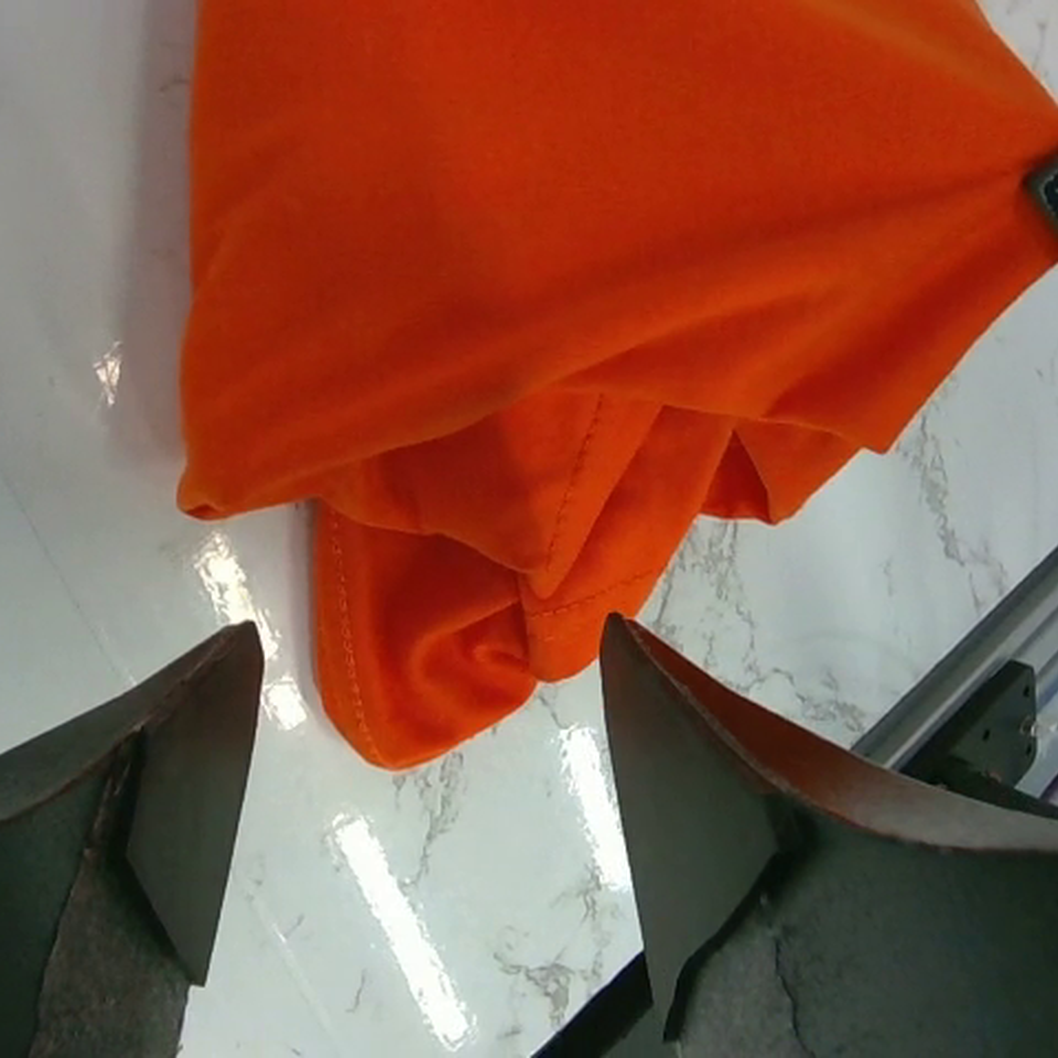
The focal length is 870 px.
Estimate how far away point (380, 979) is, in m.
0.254
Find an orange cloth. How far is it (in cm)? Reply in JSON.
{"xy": [563, 276], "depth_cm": 15.1}
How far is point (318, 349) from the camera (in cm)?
16.0
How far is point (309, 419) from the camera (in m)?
0.161
